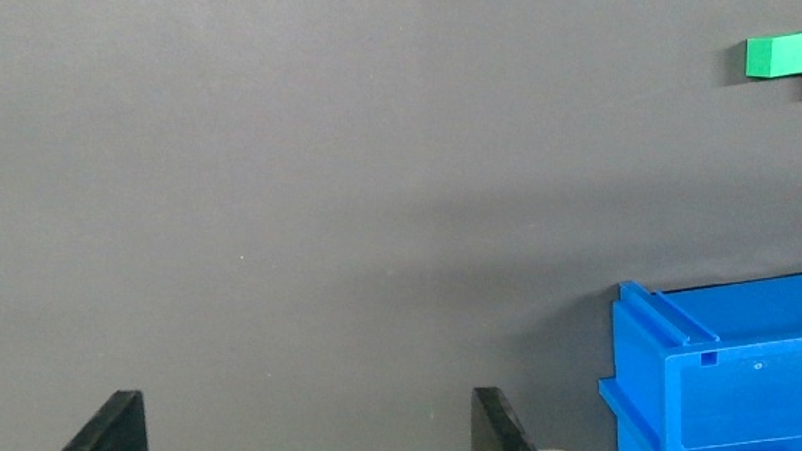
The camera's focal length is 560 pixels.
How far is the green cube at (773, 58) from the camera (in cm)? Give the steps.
Real size ≈ 3.6 cm
Edge pixels: (773, 36), (773, 77)
Size in pixels = 77 - 36 = 41 px
Depth = focal length × real size / size in pixels = 560 × 3.6 / 41 = 49.2 cm
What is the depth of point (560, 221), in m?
0.580
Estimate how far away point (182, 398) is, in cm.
64.9
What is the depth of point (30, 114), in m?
0.563
